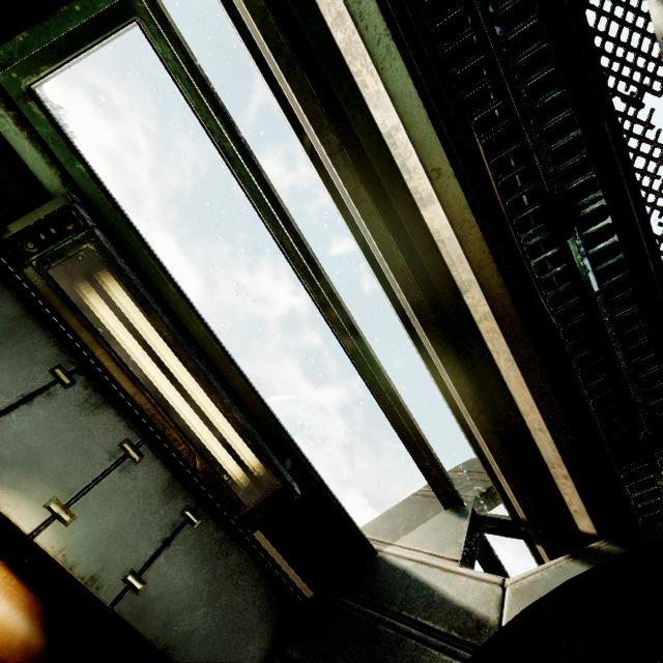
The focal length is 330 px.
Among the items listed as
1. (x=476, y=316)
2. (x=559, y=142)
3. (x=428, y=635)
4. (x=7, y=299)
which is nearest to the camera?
(x=559, y=142)

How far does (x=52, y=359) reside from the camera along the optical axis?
1.70m

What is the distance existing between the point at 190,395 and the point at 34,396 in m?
0.70

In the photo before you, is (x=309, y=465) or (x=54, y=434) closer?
(x=54, y=434)

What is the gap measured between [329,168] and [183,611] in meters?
2.46

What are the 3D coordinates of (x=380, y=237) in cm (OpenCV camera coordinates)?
(23, -44, 156)

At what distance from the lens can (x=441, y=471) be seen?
224 centimetres

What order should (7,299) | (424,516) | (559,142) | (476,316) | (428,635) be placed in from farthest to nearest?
(424,516) > (428,635) > (7,299) > (476,316) > (559,142)

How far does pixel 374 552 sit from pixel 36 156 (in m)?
3.06

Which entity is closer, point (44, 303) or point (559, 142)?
point (559, 142)

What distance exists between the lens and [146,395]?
1775 millimetres

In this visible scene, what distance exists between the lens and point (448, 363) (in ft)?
5.73

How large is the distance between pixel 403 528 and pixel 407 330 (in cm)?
159

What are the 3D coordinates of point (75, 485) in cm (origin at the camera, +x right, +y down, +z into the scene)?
(-127, 76, 165)

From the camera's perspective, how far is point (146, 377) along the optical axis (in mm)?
1854

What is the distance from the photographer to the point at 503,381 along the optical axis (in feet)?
5.37

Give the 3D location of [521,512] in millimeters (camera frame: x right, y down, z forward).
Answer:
(1183, 1125, 2062)

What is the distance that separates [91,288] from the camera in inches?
66.4

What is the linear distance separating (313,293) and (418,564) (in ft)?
6.12

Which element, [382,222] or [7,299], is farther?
[7,299]

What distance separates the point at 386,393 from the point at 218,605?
1609 millimetres

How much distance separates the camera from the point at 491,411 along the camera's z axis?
69.7 inches

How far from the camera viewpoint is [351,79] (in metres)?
1.27
